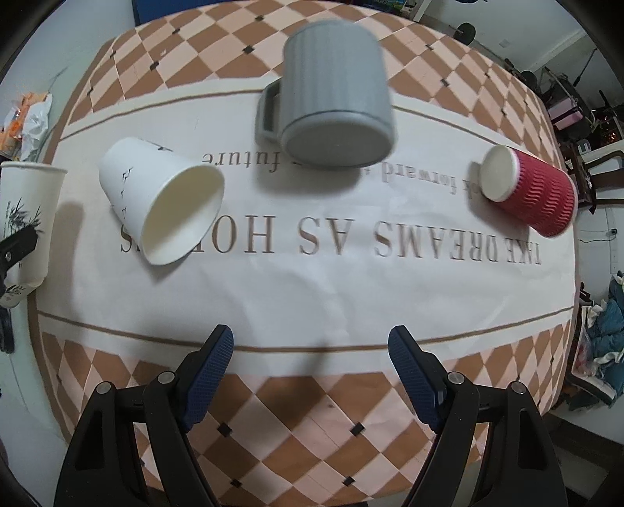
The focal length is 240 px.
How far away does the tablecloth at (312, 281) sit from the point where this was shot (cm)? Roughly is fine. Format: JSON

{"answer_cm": 18}

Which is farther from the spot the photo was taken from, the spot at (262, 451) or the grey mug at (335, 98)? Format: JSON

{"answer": "spot at (262, 451)"}

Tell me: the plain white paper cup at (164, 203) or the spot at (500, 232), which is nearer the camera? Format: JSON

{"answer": "plain white paper cup at (164, 203)"}

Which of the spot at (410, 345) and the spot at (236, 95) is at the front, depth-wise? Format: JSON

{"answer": "spot at (410, 345)"}

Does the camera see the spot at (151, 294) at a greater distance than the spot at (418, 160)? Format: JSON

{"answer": false}

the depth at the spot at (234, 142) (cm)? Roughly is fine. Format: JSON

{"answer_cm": 17}

